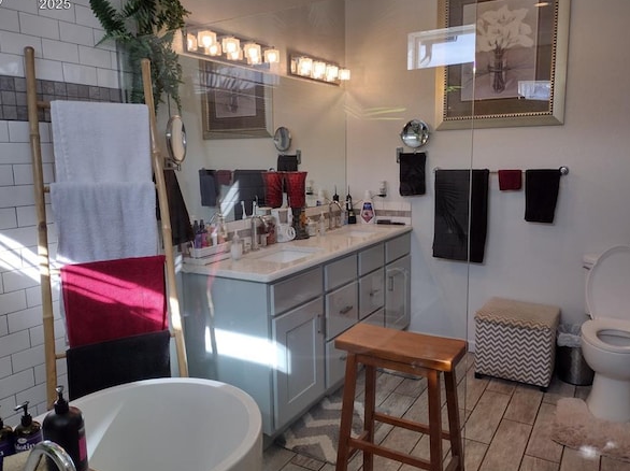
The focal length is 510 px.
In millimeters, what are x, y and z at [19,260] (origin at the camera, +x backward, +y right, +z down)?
(-1981, -1149, 98)

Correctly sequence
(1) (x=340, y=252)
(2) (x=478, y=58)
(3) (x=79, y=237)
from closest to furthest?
(3) (x=79, y=237)
(1) (x=340, y=252)
(2) (x=478, y=58)

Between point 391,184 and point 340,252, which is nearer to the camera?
point 340,252

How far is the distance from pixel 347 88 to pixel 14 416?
9.25ft

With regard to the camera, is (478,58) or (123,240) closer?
(123,240)

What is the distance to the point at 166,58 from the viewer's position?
7.86 ft

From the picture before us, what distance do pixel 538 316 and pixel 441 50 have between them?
5.74 feet

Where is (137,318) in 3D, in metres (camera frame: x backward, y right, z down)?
(-2.09, -0.73, 0.34)

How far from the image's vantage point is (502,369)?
3.18m

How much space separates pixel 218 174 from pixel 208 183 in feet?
0.30

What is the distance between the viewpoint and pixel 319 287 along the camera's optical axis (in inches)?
104

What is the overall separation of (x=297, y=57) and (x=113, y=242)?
6.00 feet

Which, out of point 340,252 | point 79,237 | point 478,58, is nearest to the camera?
point 79,237

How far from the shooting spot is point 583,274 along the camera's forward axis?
3305 millimetres

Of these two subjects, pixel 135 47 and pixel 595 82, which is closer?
pixel 135 47

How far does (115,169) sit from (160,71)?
0.57 meters

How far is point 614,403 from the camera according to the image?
2.68 m

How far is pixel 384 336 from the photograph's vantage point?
2021mm

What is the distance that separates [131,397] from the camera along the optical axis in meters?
1.77

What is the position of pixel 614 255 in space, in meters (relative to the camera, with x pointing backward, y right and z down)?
(-2.92, 1.70, 0.11)

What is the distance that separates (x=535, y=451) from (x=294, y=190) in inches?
76.3

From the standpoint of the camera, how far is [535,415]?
2.81 m

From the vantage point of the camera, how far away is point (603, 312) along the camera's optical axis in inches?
117
